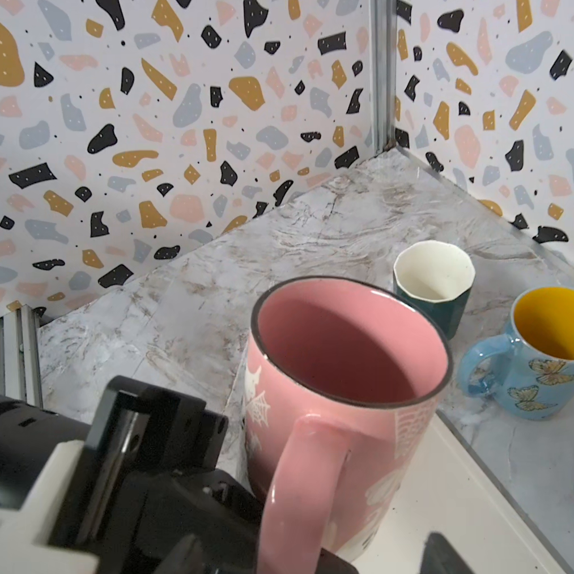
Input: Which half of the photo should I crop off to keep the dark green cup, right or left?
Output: left
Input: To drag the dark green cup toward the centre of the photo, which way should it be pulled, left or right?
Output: left
